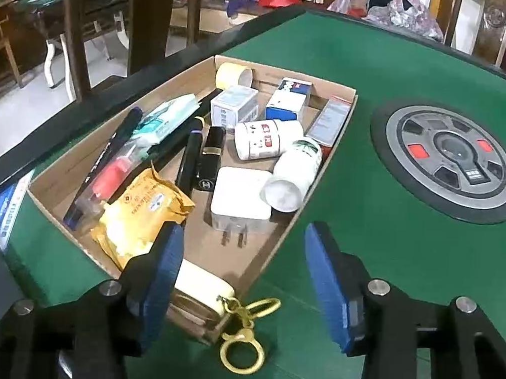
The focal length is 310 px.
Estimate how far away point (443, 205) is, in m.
0.255
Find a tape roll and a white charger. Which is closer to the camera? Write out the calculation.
Tape roll: at (231, 76), depth ≈ 37.1 cm
White charger: at (241, 193), depth ≈ 23.6 cm
Depths: 23.6 < 37.1
Answer: white charger
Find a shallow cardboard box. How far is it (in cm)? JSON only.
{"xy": [258, 252], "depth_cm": 22.5}
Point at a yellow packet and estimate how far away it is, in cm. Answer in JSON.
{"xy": [143, 211], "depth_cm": 20.9}
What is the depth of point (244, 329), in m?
0.163
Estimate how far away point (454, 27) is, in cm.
103.0
